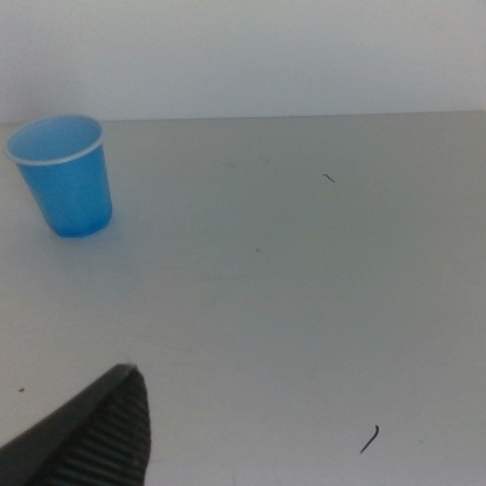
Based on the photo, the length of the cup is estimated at 4in.
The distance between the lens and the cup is 18in.
